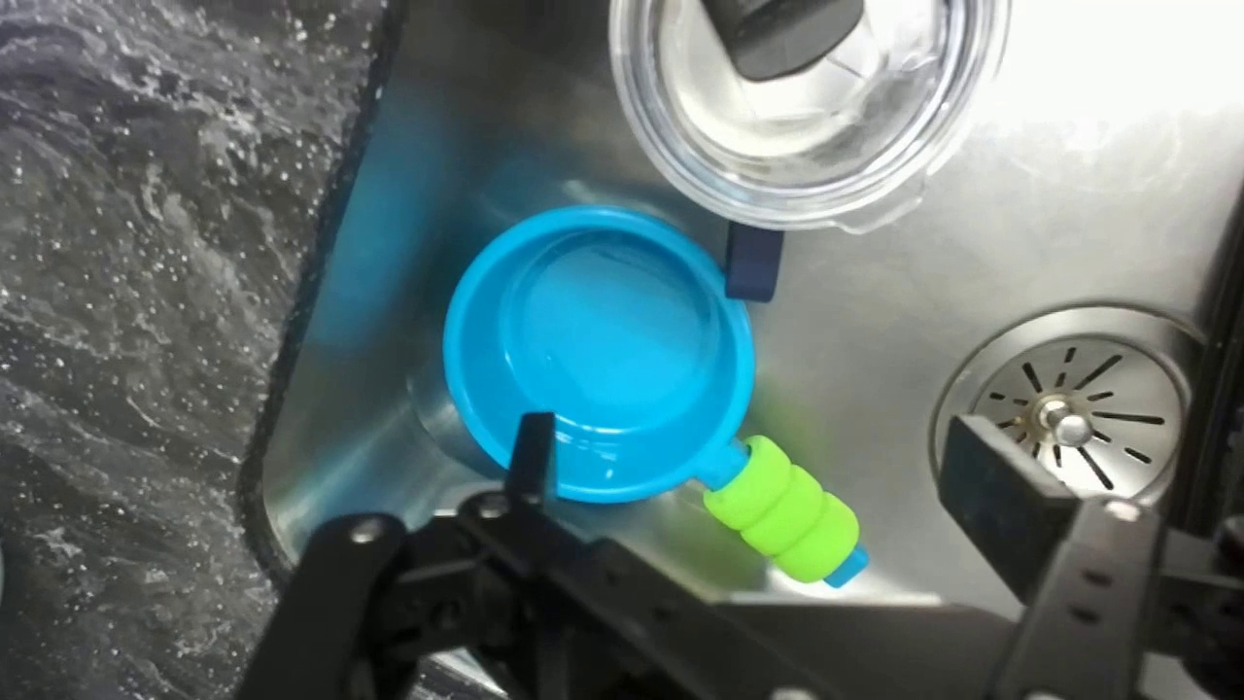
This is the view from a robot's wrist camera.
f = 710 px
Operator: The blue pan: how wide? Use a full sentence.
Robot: The physical width of the blue pan comes out to 4.7 inches.
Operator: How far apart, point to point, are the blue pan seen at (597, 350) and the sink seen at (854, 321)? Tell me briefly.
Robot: Straight-line distance, the blue pan to the sink: 4.3 inches.
